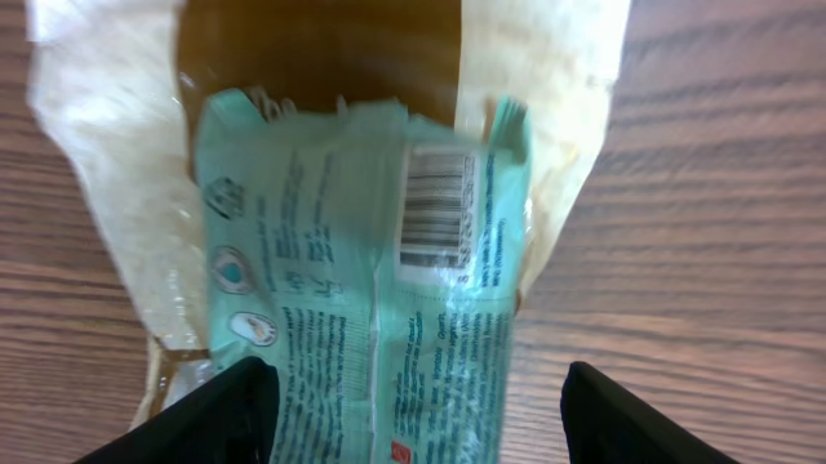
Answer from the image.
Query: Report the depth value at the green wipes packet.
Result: Depth: 9.3 cm.
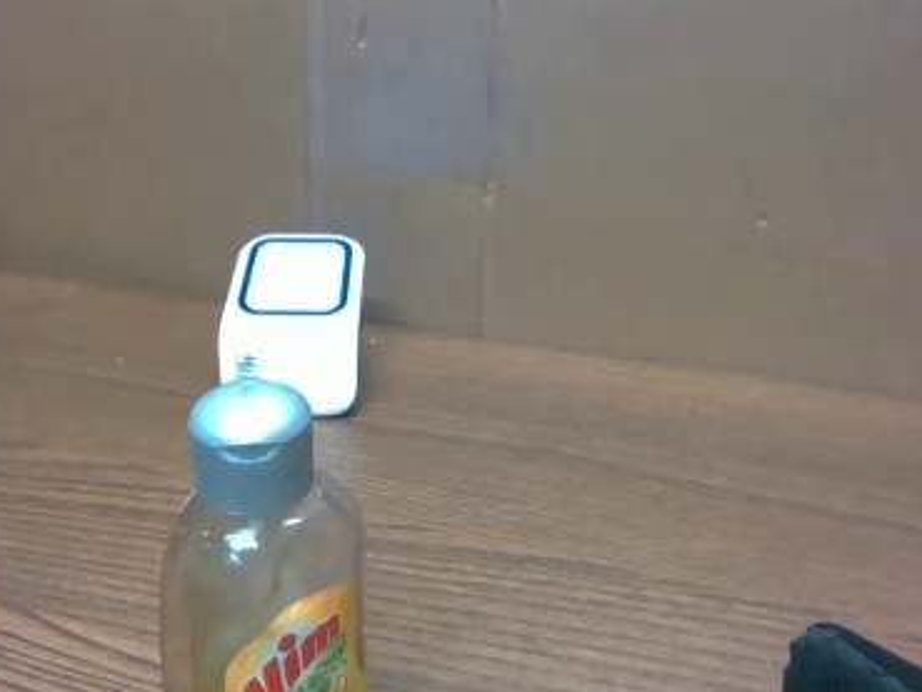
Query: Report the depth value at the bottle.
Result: Depth: 21.9 cm.
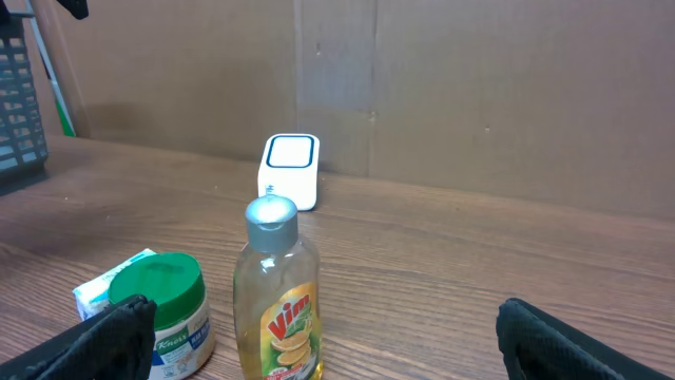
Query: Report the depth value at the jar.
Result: Depth: 26.3 cm.
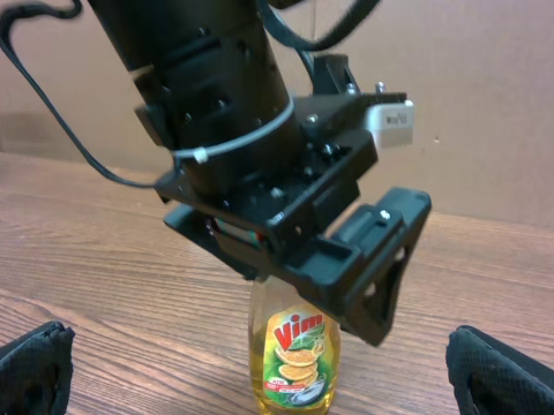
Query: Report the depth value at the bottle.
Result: Depth: 21.6 cm.
